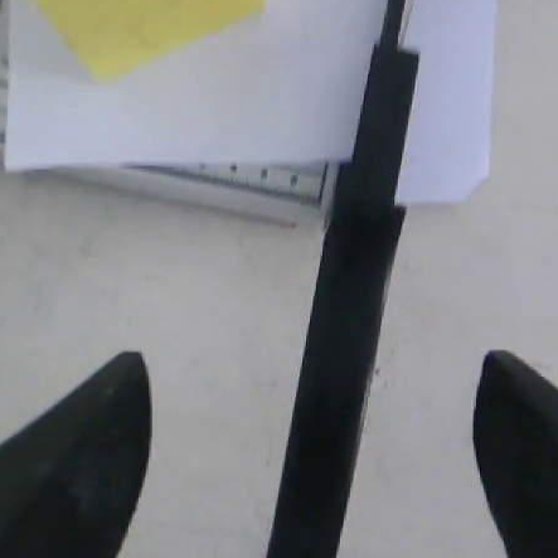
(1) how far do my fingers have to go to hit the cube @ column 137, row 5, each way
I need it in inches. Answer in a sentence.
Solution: 2.0 in to the left, 2.7 in up and 3.6 in forward to get there.
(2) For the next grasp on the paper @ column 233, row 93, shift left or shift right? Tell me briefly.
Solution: My answer: left.
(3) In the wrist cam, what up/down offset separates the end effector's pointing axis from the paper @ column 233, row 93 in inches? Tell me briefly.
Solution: A correction of 1.7 in up.
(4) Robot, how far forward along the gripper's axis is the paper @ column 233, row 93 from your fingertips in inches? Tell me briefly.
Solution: Estimated 4.2 in.
